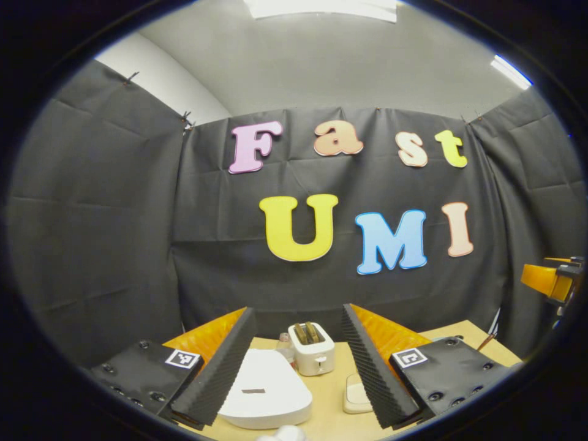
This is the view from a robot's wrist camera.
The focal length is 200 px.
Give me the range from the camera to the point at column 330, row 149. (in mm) 916 millimeters
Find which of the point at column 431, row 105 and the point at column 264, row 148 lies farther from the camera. the point at column 431, row 105
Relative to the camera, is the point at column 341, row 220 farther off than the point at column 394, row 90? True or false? false
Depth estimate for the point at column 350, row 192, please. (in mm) 873 millimeters
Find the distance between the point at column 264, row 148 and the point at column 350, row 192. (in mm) 507 millimeters
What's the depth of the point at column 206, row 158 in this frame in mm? 990 millimeters
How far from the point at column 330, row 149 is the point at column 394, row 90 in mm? 1815 millimeters
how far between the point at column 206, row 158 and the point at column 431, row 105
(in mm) 2617 millimeters
